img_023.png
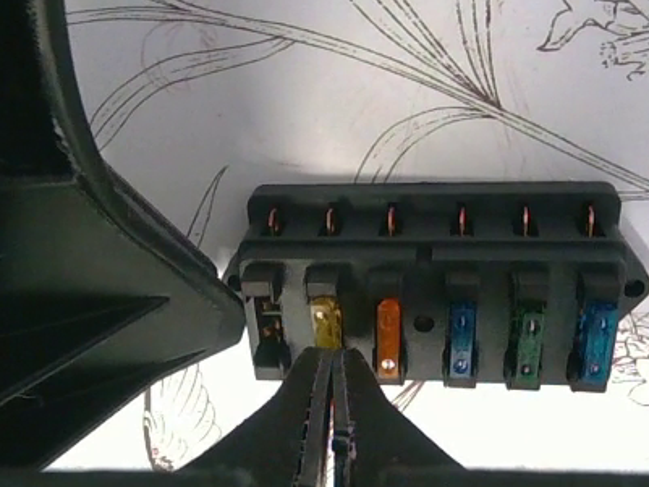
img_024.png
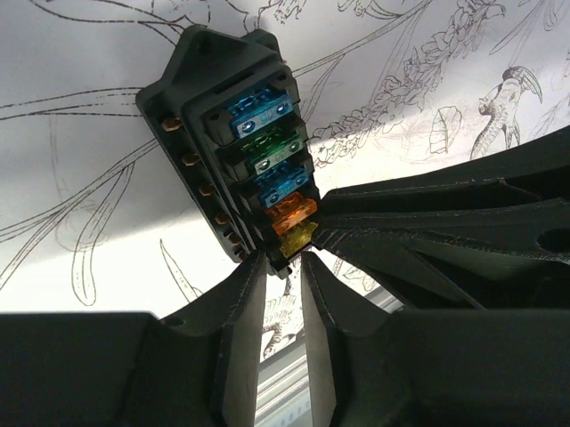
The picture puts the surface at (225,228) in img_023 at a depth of 18 cm.
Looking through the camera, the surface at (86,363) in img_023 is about 13 cm away.
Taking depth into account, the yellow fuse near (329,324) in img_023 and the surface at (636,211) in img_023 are 8 cm apart.
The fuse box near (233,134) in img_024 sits 10 cm from the camera.
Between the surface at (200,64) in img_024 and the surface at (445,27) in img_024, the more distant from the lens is the surface at (445,27) in img_024.
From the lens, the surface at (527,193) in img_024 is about 12 cm away.
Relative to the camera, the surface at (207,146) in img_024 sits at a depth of 11 cm.
